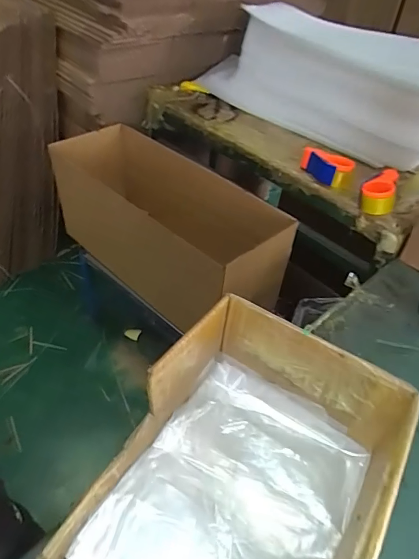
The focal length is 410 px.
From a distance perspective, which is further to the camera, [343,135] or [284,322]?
[343,135]

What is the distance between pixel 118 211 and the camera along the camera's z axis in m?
1.190

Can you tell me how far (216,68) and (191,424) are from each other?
134.6 centimetres

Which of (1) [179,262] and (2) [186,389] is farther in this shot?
(1) [179,262]

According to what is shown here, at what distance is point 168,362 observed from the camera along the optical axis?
552 mm

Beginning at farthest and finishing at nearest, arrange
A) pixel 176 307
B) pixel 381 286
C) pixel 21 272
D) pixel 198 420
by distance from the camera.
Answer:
pixel 21 272 → pixel 176 307 → pixel 381 286 → pixel 198 420

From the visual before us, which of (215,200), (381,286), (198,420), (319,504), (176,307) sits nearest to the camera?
(319,504)

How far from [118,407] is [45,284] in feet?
2.328

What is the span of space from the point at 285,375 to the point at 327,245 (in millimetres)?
701

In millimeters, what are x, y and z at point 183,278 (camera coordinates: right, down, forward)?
(-71, -4, 1117)

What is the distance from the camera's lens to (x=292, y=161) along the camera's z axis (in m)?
1.275

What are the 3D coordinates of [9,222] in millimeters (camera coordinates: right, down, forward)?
(-847, -241, 1751)

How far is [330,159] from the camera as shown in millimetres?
1183

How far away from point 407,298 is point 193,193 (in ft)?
2.407

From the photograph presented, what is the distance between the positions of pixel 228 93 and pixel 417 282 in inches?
35.01

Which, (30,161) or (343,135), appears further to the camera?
(30,161)

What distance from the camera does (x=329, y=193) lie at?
1.133 m

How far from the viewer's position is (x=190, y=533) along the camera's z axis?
556mm

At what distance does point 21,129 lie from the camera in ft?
5.026

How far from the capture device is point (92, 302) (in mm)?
1868

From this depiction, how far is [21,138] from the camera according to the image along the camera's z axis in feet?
5.091

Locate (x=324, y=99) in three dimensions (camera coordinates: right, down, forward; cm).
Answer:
(34.5, -54.3, 124.5)

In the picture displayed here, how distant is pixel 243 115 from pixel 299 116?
0.726 feet
